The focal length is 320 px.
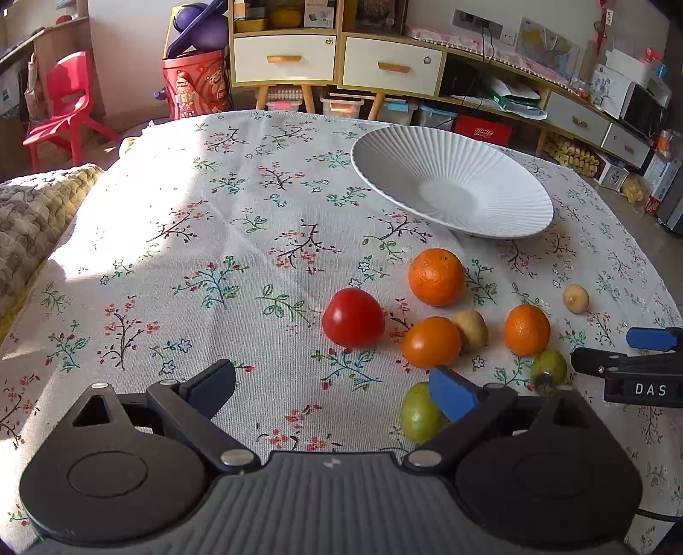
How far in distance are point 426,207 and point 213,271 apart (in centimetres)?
19.6

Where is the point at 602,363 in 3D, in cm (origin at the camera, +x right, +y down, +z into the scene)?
(17.8, 4.7, 15.0)

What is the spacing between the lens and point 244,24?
2.577ft

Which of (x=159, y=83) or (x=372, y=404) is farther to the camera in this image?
(x=159, y=83)

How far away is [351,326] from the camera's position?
0.592 ft

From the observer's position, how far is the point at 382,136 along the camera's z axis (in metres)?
0.32

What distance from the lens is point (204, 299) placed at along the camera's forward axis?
0.21 m

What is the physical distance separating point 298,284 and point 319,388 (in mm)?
79

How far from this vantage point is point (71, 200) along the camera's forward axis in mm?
277

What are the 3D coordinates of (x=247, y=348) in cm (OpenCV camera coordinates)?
(-5.3, 3.5, 19.1)

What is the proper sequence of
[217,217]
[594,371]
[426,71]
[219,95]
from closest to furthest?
[594,371] → [217,217] → [426,71] → [219,95]

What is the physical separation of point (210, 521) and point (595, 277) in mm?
393

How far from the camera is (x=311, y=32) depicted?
82.4cm

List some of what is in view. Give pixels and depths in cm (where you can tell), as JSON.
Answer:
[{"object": "red bucket", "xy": [199, 86], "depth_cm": 93.4}, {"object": "red tomato", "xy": [353, 317], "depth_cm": 18.1}, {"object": "red chair", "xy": [68, 103]}, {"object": "white ribbed plate", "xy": [453, 184], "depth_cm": 32.4}, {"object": "smooth orange fruit", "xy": [431, 342], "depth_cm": 17.9}, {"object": "pale fruit", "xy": [575, 298], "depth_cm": 22.2}]

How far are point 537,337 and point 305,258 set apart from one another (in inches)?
6.96

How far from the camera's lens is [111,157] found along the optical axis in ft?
3.31

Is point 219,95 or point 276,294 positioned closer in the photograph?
point 276,294

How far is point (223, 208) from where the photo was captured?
0.27m
